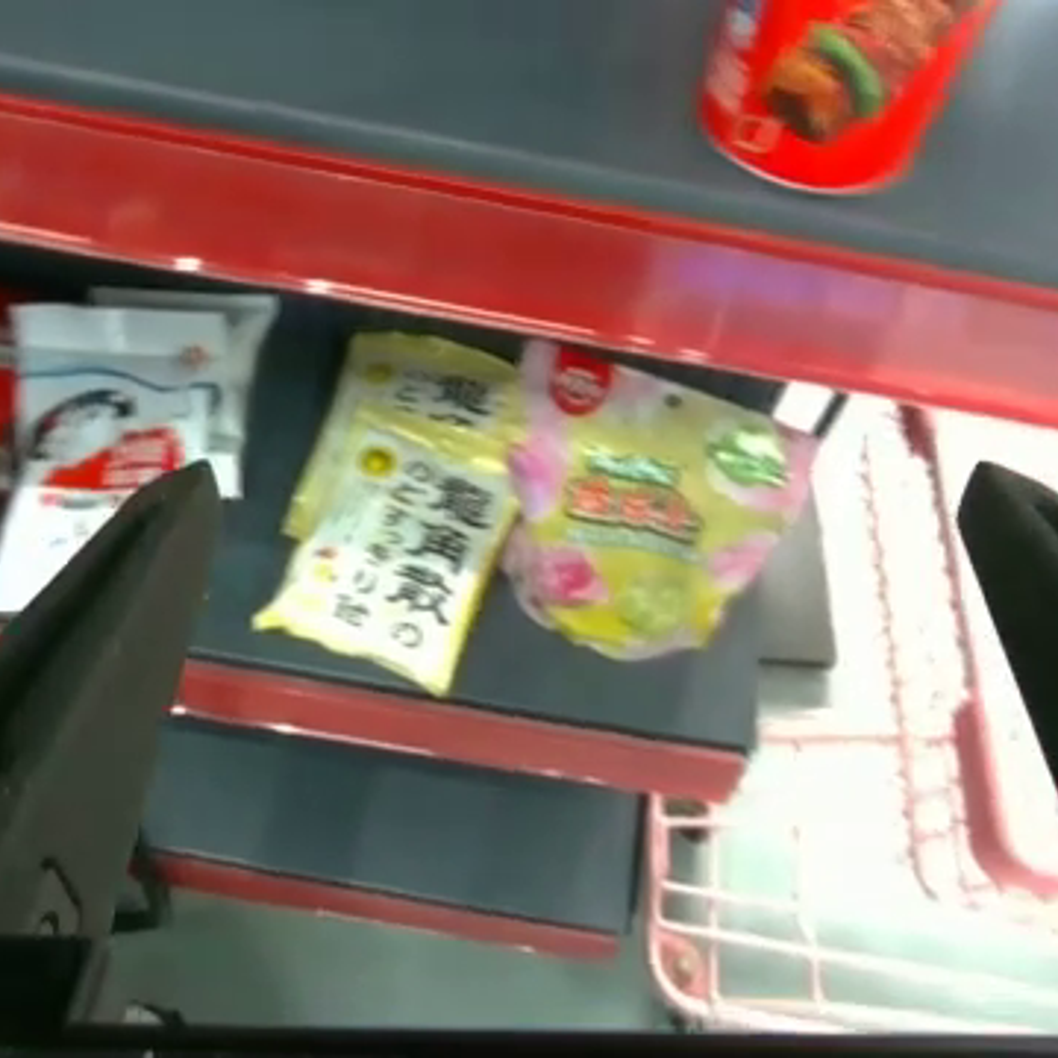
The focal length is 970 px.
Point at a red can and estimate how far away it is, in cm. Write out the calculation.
Pixel: (830, 74)
Endpoints: (703, 96), (944, 96)
Span in pixels = 944 − 703 = 241 px
Real span ≈ 6.3 cm
Distance from the camera = focal length × real span / span in pixels = 970 × 6.3 / 241 = 25.4 cm
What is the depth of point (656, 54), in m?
0.299
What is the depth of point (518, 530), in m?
0.619
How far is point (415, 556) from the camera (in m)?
0.645
